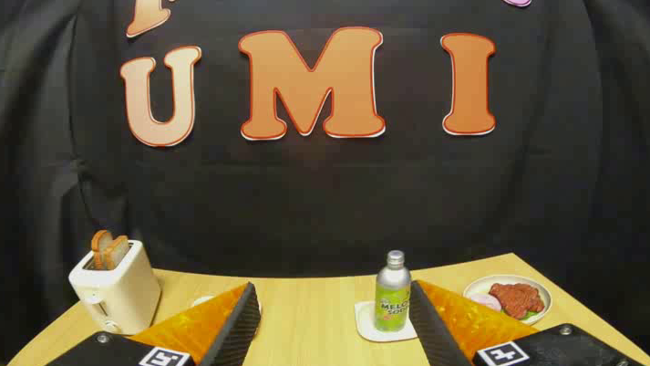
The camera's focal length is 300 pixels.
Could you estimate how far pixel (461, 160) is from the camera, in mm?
706 millimeters.
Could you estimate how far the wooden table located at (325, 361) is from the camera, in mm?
412 millimeters.
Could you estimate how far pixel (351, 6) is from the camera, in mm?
624 millimeters.
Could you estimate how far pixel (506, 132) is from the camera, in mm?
681 millimeters.
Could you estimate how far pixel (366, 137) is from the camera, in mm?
704 millimeters.
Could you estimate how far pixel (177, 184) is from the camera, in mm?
774 millimeters.
